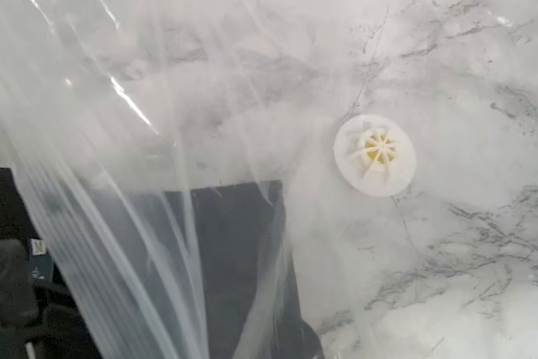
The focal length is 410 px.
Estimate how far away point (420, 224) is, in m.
0.266
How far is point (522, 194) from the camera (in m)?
0.276
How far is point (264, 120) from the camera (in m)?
0.284
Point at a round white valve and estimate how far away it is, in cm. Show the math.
Pixel: (373, 146)
Edges: (334, 155), (415, 155)
Span in pixels = 415 - 334 = 81 px
Physical span ≈ 5.6 cm
Distance from the camera = focal length * physical span / span in pixels = 410 * 5.6 / 81 = 28.3 cm
